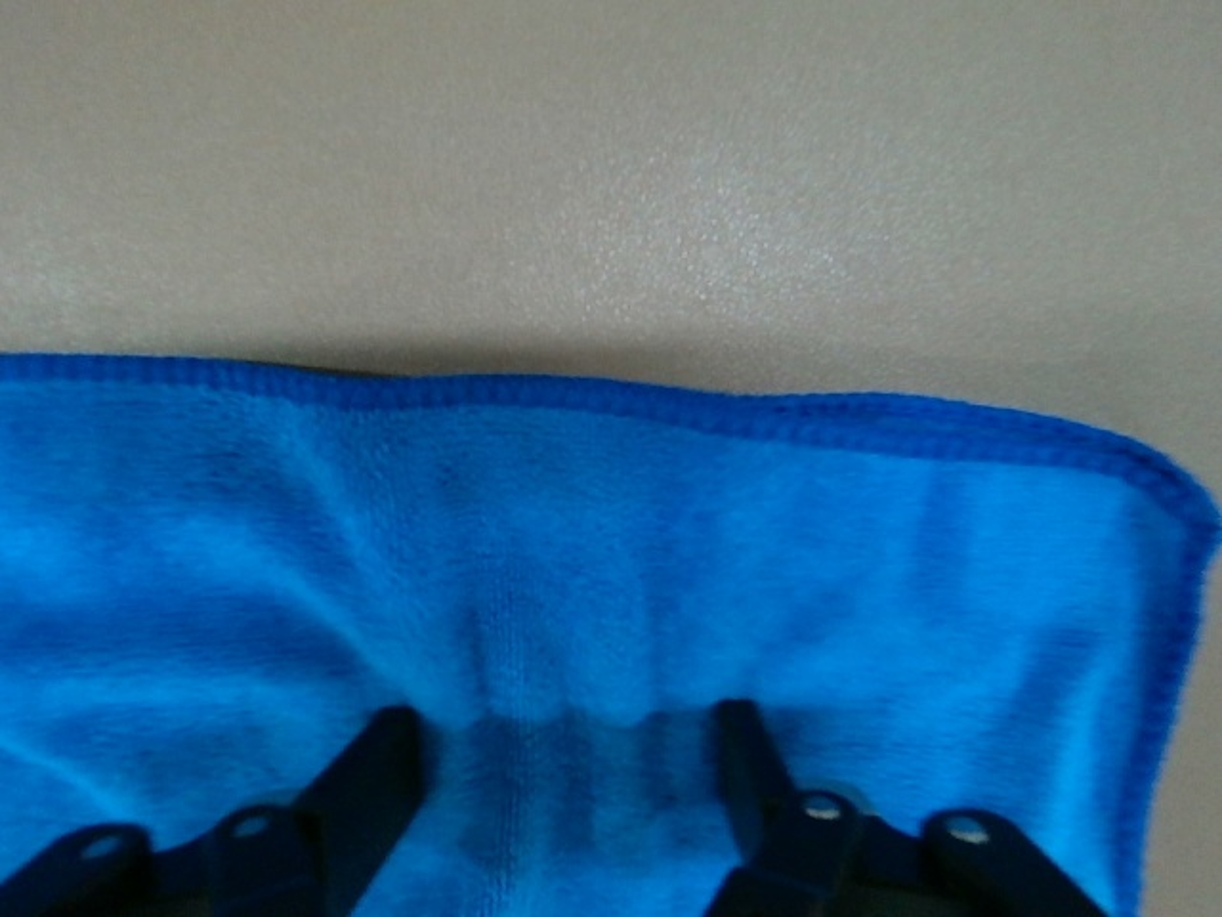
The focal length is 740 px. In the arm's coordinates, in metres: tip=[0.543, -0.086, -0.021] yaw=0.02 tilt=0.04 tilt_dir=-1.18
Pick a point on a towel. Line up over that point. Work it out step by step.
Towel: pixel (611, 537)
Where the gripper would land: (567, 730)
Offset right in the image ≈ 0.010 m
Offset up in the image ≈ 0.050 m
Image right, in the arm's axes = (cos(yaw), sin(yaw)) = (cos(0.02), sin(0.02)) = (1.000, 0.020)
Image up, in the arm's axes = (-sin(yaw), cos(yaw)) = (-0.020, 1.000)
Move = offset right × image right + offset up × image up = 0.010 × (1.000, 0.020) + 0.050 × (-0.020, 1.000) = (0.009, 0.050) m
Goal = tip + move = (0.543, -0.086) + (0.009, 0.050) = (0.552, -0.036) m
Length of the move = √(0.009² + 0.050²) = 0.051 m
Already lined up (within 0.02 m)? 0.051 ≥ 0.02, so no
